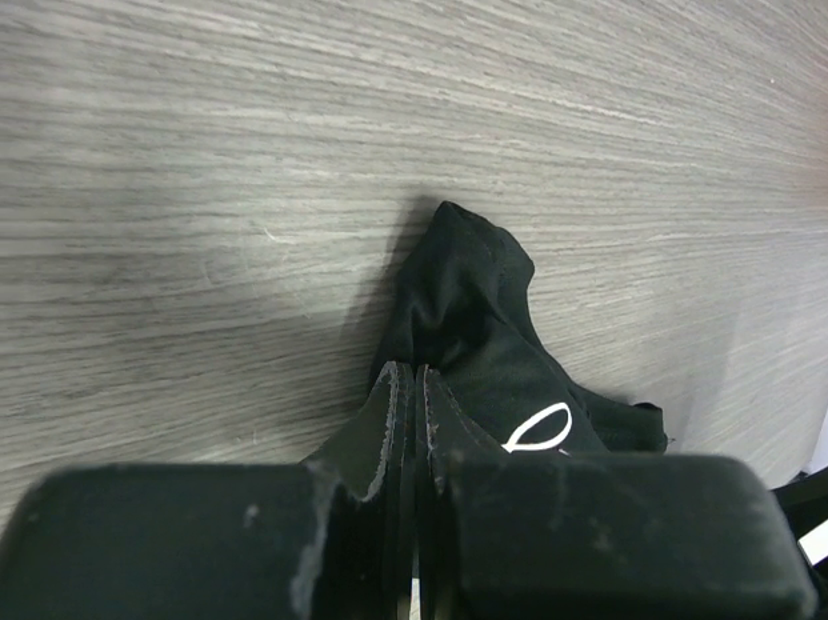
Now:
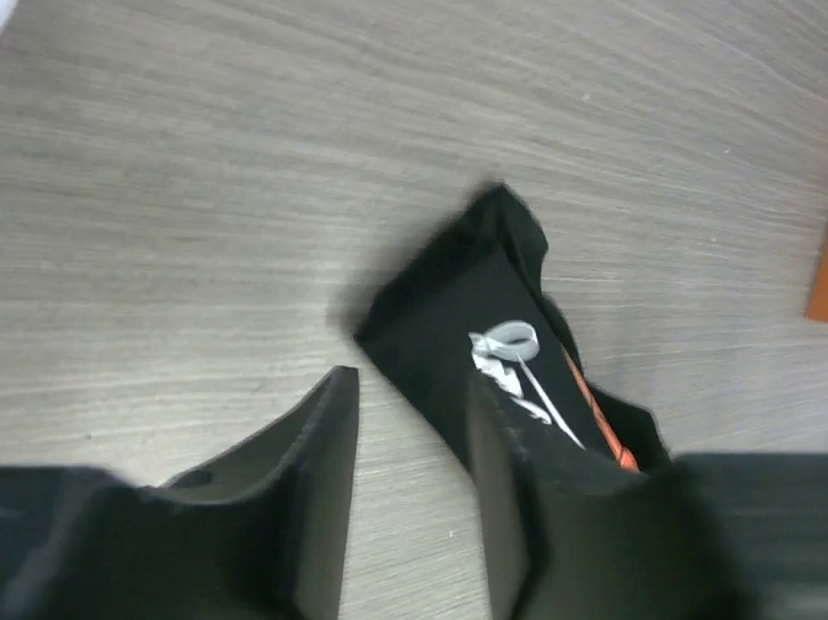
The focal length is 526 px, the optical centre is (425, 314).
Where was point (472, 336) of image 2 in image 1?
moved
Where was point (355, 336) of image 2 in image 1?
moved
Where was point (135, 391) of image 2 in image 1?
out of view
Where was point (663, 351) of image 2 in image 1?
[710, 233]
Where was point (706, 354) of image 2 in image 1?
[749, 239]
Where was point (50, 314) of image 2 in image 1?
out of view
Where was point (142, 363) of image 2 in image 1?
out of view
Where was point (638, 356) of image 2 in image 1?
[685, 239]
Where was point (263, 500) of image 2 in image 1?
on the gripper
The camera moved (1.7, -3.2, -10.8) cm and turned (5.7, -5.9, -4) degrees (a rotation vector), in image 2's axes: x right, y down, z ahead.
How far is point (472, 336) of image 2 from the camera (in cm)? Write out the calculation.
Same point in image 1: it moved, so can't triangulate
Depth ≈ 26.2 cm
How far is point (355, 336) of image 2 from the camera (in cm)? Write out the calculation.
Same point in image 1: it moved, so can't triangulate
Depth ≈ 24.9 cm
